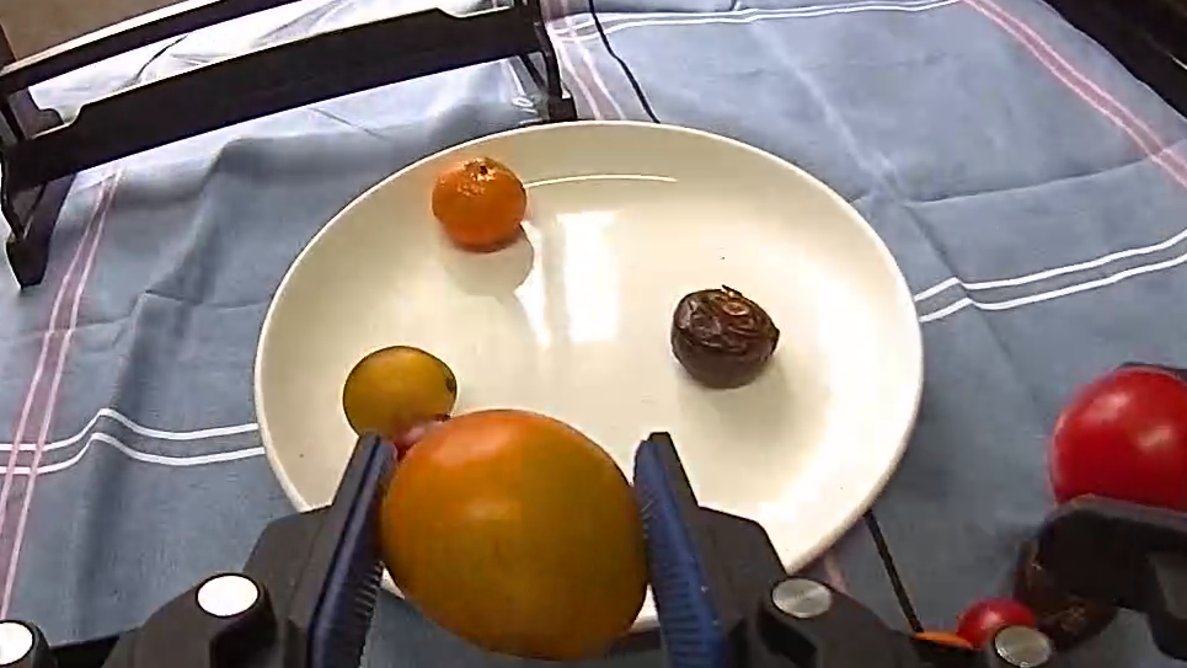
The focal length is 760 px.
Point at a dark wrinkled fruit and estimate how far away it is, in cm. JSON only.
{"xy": [723, 335], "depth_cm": 26.9}
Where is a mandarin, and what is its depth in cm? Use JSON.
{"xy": [480, 202], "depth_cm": 34.0}
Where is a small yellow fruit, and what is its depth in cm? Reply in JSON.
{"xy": [397, 390], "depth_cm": 25.7}
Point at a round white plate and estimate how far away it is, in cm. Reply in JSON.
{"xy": [865, 244], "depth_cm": 29.2}
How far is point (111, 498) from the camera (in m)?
0.26
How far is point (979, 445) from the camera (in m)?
0.24
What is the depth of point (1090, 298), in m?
0.29
